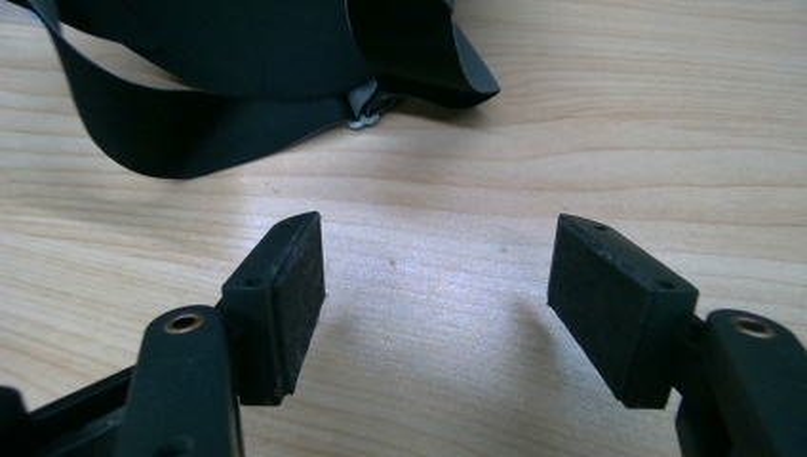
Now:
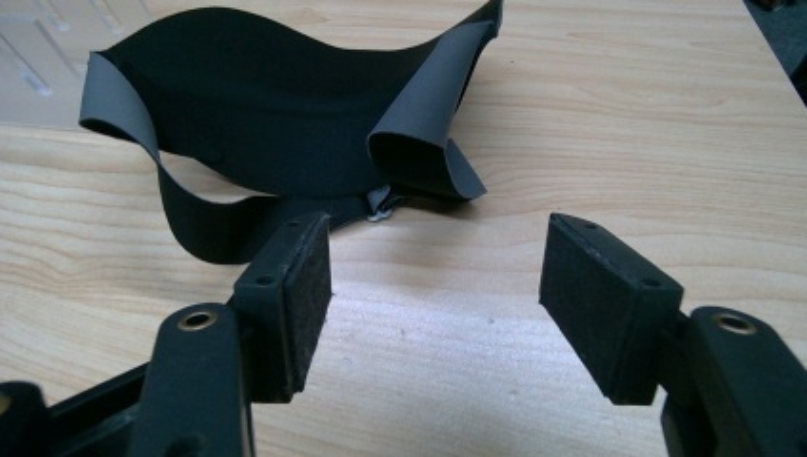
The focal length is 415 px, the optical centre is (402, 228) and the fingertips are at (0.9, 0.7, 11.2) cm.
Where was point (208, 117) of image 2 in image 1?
out of view
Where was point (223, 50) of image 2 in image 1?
out of view
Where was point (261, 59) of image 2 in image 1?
out of view
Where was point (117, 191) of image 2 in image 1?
[31, 91]
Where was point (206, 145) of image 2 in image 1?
[139, 26]
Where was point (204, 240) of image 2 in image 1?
[139, 152]
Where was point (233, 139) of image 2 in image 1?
[175, 25]
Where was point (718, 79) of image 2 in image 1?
out of view
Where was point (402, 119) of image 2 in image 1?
out of view
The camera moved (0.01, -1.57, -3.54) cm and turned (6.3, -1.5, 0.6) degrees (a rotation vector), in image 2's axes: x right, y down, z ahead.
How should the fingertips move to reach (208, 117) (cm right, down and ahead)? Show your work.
Same point in image 1: out of view, so can't triangulate
Estimated depth: about 20.7 cm
Right of the camera = (x - centre x) * depth / focal length = (208 - 402) * 20.7 / 415 = -9.7 cm
Down from the camera = (y - centre y) * depth / focal length = (117 - 228) * 20.7 / 415 = -5.5 cm
From the fingertips = (right, down, depth) - fingertips = (-9.7, -5.5, 20.7) - (0.9, 0.7, 11.2) = (-10.6, -6.2, 9.5) cm
Would the fingertips close on that exact spot? no
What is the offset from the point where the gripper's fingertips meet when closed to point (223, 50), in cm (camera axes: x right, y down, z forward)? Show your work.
Same point in image 1: out of view, so can't triangulate
Estimated depth: about 21.9 cm
Right of the camera = (x - centre x) * depth / focal length = (223 - 402) * 21.9 / 415 = -9.4 cm
Down from the camera = (y - centre y) * depth / focal length = (50 - 228) * 21.9 / 415 = -9.4 cm
From the fingertips = (right, down, depth) - fingertips = (-9.4, -9.4, 21.9) - (0.9, 0.7, 11.2) = (-10.3, -10.1, 10.7) cm
Would the fingertips close on that exact spot? no
